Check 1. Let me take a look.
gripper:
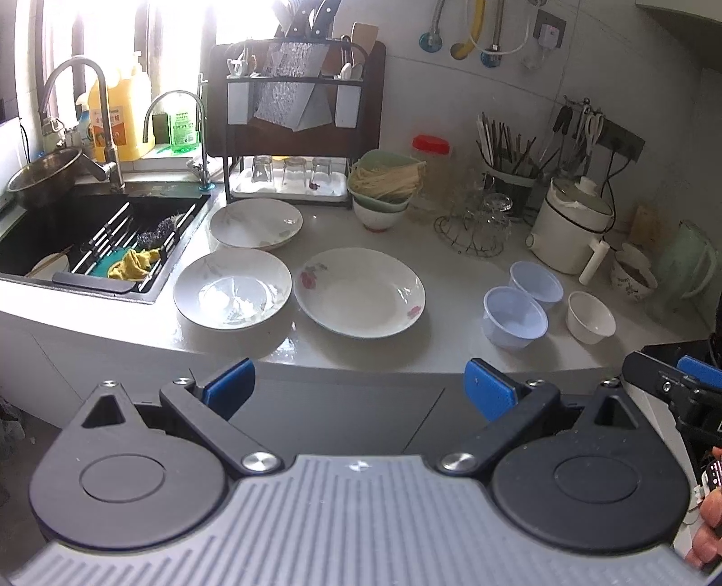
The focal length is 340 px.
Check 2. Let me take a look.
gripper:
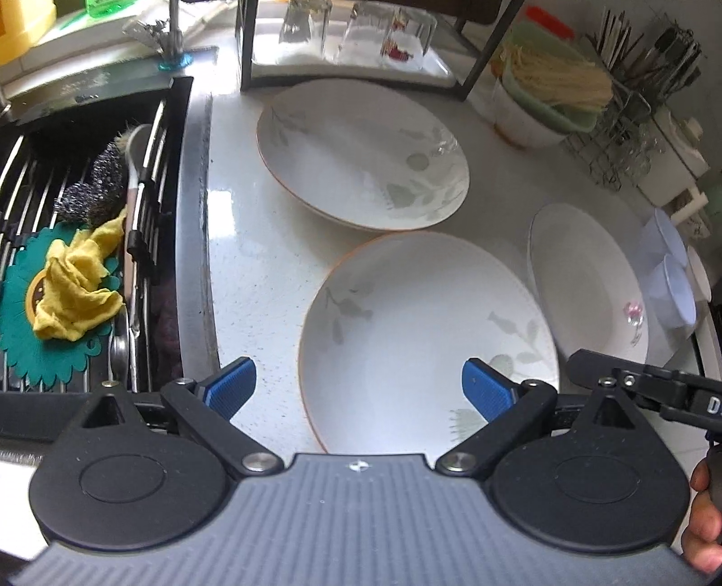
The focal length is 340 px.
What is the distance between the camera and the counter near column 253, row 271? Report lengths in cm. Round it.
The camera is 23 cm from the counter near column 253, row 271.
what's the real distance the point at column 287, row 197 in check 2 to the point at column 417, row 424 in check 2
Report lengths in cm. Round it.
That's roughly 19 cm.
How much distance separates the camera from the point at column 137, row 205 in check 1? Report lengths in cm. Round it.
I'd say 74 cm.
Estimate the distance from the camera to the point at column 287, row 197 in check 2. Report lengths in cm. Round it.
Roughly 26 cm from the viewpoint.
